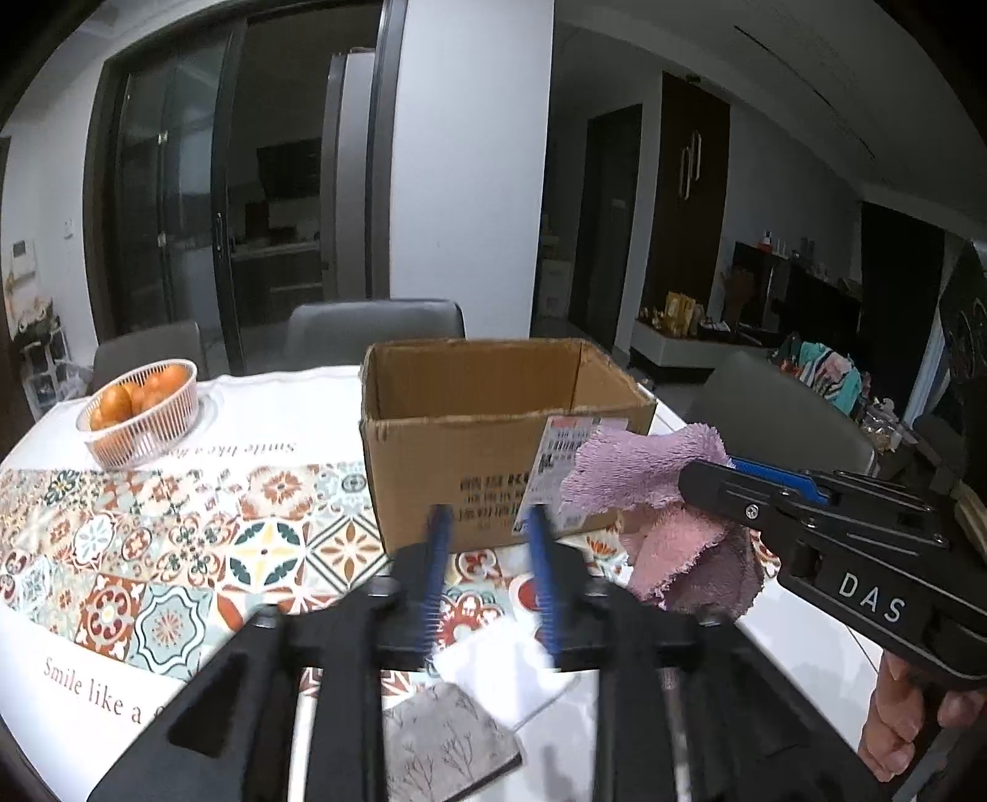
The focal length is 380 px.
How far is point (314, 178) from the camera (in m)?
2.590
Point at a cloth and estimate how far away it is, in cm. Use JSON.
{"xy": [454, 741], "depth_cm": 17.1}
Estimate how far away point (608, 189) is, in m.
2.658
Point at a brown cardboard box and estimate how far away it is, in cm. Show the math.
Pixel: (450, 402)
Edge pixels: (507, 341), (509, 543)
Size in the image = sqrt((509 - 507)^2 + (543 - 341)^2) = 202 px
True size ≈ 20.1 cm
Distance = focal length * true size / size in the image = 380 * 20.1 / 202 = 37.8 cm
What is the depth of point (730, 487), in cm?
11.0
